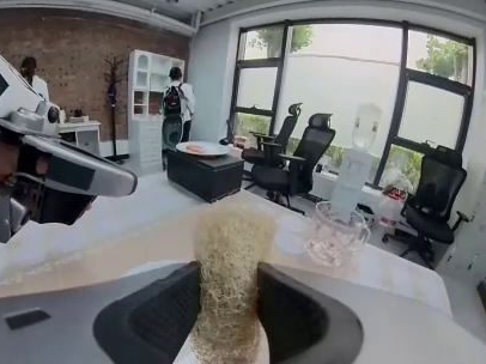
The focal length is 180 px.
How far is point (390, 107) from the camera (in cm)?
171.3
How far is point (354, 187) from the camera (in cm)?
169.2
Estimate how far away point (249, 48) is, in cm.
269.8
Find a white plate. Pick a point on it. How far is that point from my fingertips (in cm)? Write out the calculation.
Where the fingertips would meet: at (221, 261), depth: about 10.7 cm
White plate: at (210, 150), depth: about 48.7 cm
Forward = object depth - fingertip depth = 48.7 - 10.7 = 38.0 cm
Right of the fingertips: about -5.6 cm
Down from the fingertips: about -12.4 cm
Straight-line distance = sqrt(forward^2 + right^2 + down^2) = sqrt(38.0^2 + (-5.6)^2 + (-12.4)^2) = 40.4 cm
